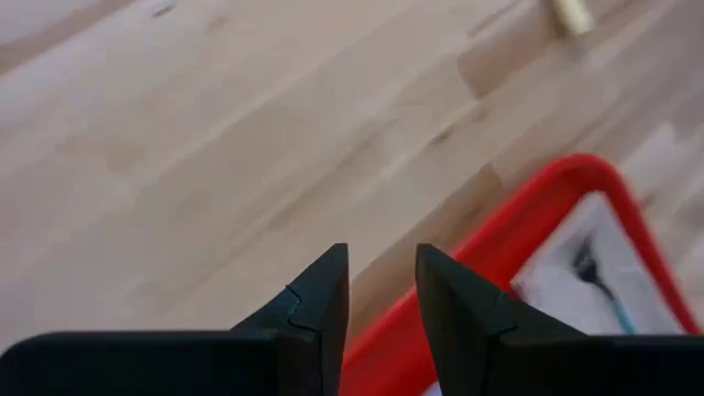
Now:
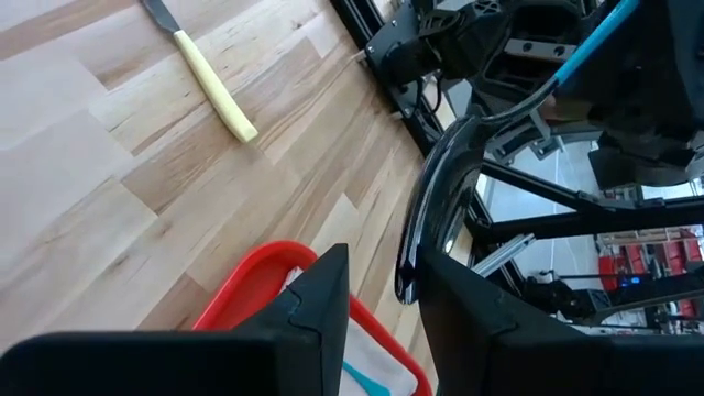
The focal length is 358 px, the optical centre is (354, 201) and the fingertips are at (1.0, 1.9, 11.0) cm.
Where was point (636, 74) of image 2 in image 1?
out of view
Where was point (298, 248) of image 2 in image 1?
[603, 166]
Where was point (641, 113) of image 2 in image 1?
out of view
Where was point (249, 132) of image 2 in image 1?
[586, 22]
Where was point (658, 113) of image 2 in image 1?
out of view
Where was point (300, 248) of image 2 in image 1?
[606, 167]
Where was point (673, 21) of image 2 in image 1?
out of view
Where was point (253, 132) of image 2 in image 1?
[591, 22]
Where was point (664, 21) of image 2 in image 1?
out of view
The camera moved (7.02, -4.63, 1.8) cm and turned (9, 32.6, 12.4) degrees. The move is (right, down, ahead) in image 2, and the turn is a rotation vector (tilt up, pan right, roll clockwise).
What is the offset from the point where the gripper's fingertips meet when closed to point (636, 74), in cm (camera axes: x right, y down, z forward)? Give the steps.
In image 1: out of view, so can't triangulate
Estimated depth ≈ 15.7 cm
Right of the camera ≈ 12.6 cm
Down from the camera ≈ -5.7 cm
Offset = (right, down, depth) − fingertips = (12.6, -5.7, 15.7) − (1.0, 1.9, 11.0) = (11.6, -7.6, 4.7) cm
Between the fingers? no
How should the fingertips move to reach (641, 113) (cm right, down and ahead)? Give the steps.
In image 1: out of view, so can't triangulate
Estimated depth ≈ 17.1 cm
Right of the camera ≈ 14.0 cm
Down from the camera ≈ -4.2 cm
Offset = (right, down, depth) − fingertips = (14.0, -4.2, 17.1) − (1.0, 1.9, 11.0) = (13.0, -6.1, 6.1) cm
Between the fingers? no
